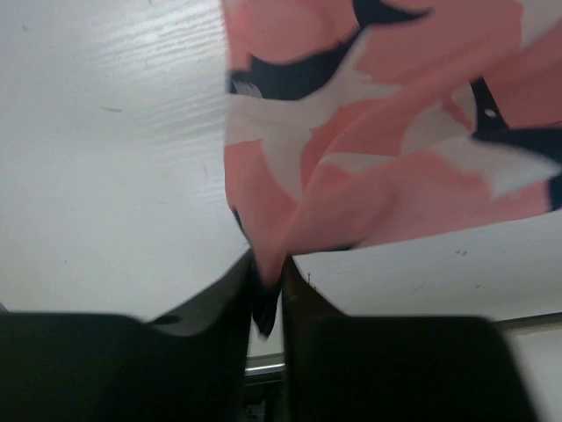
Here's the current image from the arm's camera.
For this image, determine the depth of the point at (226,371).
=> It's roughly 7.2 centimetres from the lens.
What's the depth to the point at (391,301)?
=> The point at (391,301) sits about 28.6 centimetres away.
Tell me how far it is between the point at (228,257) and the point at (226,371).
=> The distance is about 19.8 centimetres.
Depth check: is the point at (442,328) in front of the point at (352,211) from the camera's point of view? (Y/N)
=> Y
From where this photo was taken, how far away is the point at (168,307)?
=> 29.7 centimetres.
